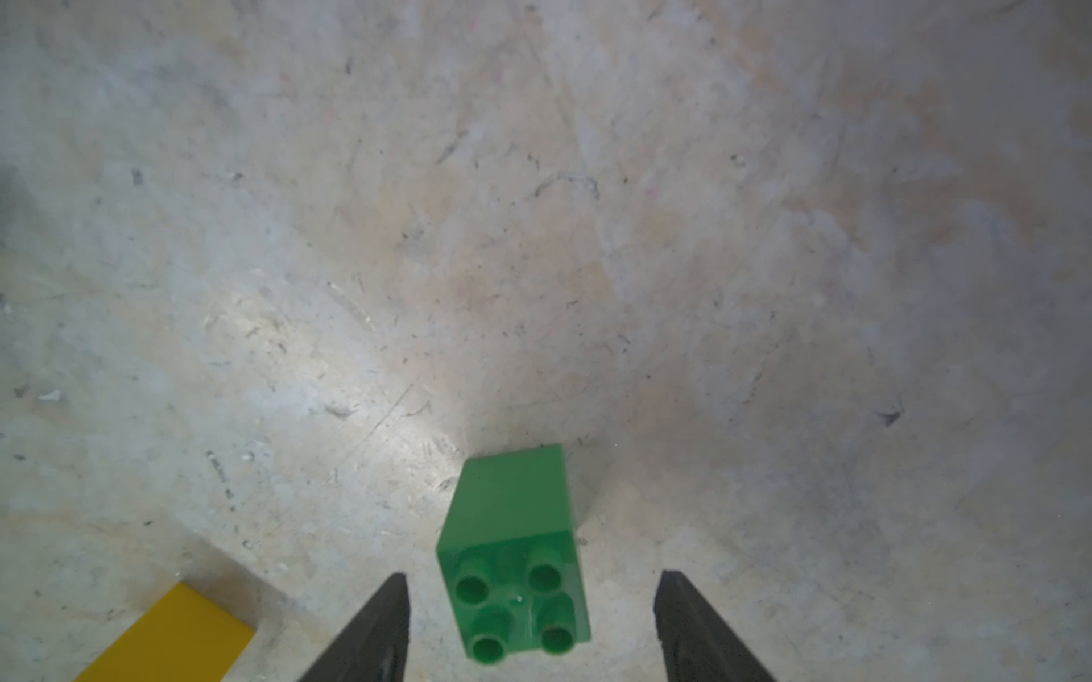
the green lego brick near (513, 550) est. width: 3 centimetres
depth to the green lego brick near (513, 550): 8 centimetres
